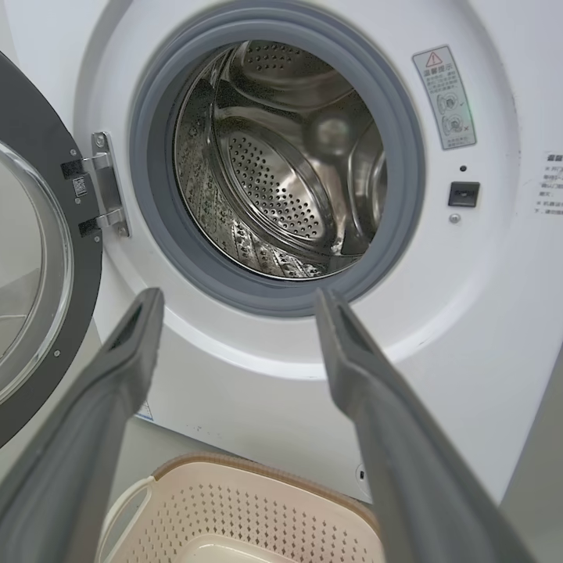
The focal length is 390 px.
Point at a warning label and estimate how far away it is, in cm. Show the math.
Location: (444, 97)
Endpoints: (430, 50), (463, 146)
Span in the image = √((463 − 430)² + (146 − 50)²) = 102 px
Physical span ≈ 8.1 cm
Distance = focal length × physical span / span in the image = 390 × 8.1 / 102 = 31.0 cm
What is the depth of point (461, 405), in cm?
41.0
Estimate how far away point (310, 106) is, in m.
0.709
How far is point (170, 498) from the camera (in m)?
0.509
